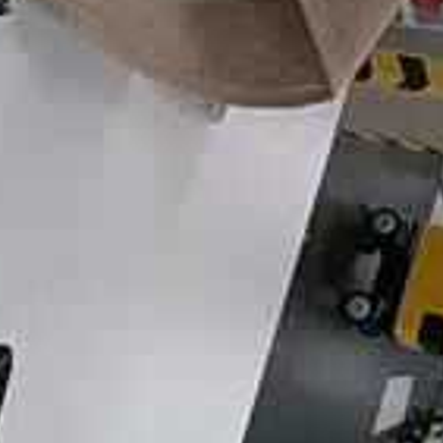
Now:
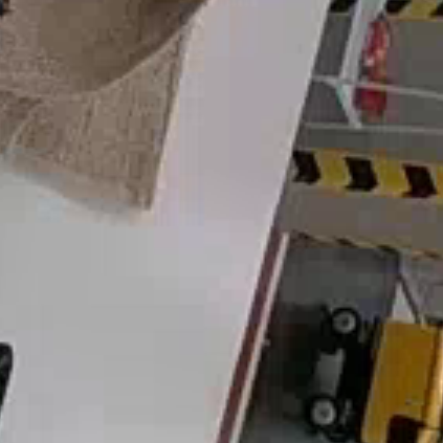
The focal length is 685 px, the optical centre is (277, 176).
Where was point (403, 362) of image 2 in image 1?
[439, 266]
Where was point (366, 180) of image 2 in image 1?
[417, 79]
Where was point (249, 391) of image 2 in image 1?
[289, 287]
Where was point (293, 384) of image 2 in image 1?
[330, 278]
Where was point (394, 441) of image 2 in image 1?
[425, 337]
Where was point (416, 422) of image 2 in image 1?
out of view
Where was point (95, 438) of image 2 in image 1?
[192, 264]
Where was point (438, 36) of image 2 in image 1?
out of view
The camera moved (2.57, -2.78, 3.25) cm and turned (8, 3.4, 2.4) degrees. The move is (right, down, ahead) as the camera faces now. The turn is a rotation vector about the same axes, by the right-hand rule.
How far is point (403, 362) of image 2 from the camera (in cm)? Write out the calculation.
Match in image 1: (439, 266)
Lens distortion: small
With the camera's turn undone = (439, 266) rotated by (-8, -3.4, -2.4) degrees = (406, 358)
Shift in y = 358 - 362 = -4 px, too small to triangulate
Estimated depth ≈ 394.8 cm
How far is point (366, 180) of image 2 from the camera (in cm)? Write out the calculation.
Match in image 1: (417, 79)
Lens distortion: small
With the camera's turn undone = (417, 79) rotated by (-8, -3.4, -2.4) degrees = (372, 171)
Shift in y = 171 - 180 = -9 px, too small to triangulate
Estimated depth ≈ 224.9 cm
